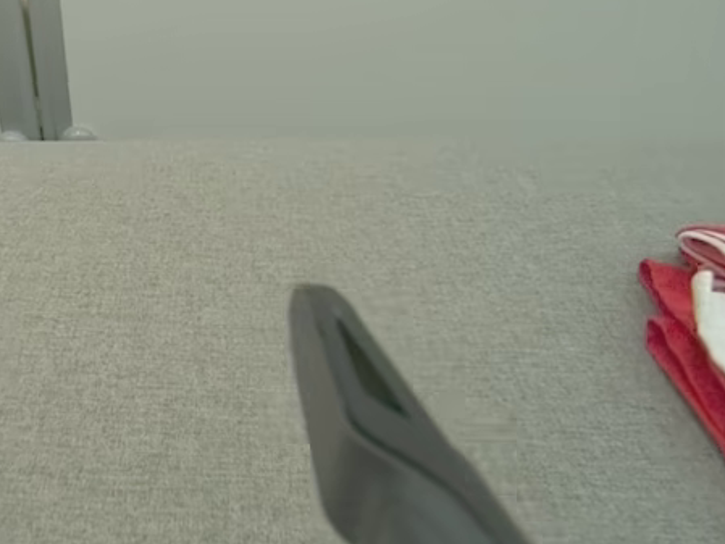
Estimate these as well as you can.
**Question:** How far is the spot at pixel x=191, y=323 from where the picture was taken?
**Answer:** 29.1 centimeters

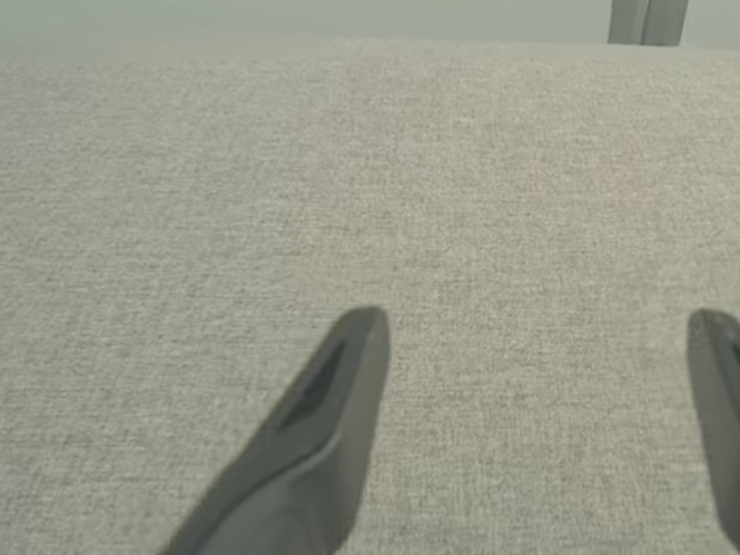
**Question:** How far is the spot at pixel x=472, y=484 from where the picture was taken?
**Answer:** 17.9 centimeters

